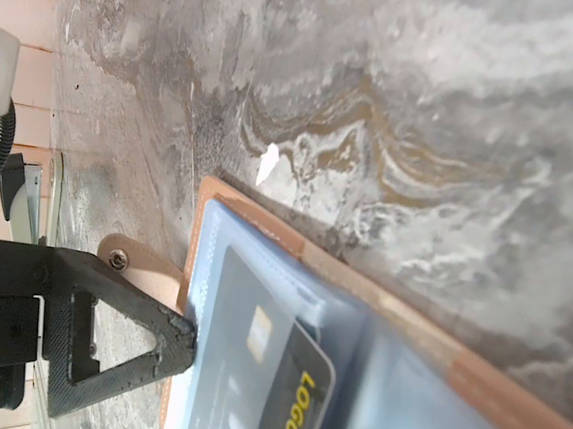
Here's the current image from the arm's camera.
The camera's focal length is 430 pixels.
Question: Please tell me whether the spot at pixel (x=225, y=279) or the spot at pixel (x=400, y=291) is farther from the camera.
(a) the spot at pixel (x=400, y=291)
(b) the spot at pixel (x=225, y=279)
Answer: b

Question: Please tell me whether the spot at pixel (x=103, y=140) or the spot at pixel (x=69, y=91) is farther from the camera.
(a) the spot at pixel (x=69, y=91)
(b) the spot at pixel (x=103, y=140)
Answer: a

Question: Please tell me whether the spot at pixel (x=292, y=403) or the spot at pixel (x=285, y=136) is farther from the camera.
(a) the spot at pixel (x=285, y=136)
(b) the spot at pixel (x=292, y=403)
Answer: a

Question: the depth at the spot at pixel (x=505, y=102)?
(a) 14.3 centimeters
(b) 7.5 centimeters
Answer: b

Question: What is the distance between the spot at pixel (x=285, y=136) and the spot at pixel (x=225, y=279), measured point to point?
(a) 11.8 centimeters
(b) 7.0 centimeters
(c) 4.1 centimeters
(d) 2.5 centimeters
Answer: c

